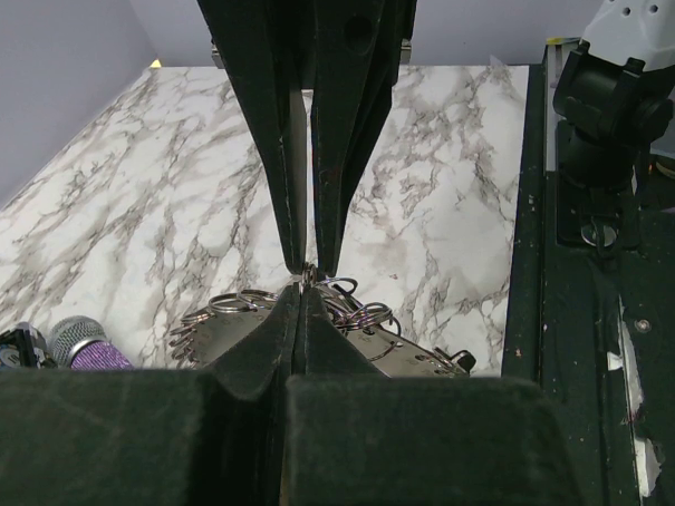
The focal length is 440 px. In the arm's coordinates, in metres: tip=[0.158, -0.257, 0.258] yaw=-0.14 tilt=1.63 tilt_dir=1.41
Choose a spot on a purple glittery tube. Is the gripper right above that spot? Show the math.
Purple glittery tube: pixel (98, 356)
Where the gripper would land: (378, 489)
Gap right in the image: about -0.237 m
Gap up in the image: about 0.109 m
Image right, in the arm's axes = (cos(yaw), sin(yaw)) = (cos(-0.14), sin(-0.14)) = (0.990, -0.140)
Image up, in the arm's axes = (-sin(yaw), cos(yaw)) = (0.140, 0.990)
Move = gap right * image right + gap up * image up = -0.237 * (0.990, -0.140) + 0.109 * (0.140, 0.990) = (-0.219, 0.141) m
New position = tip + move = (0.158, -0.257) + (-0.219, 0.141) = (-0.061, -0.116) m
Distance to move = sqrt((-0.219)^2 + 0.141^2) = 0.260 m
Lined up (within 0.02 m)? 0.260 >= 0.02, so no
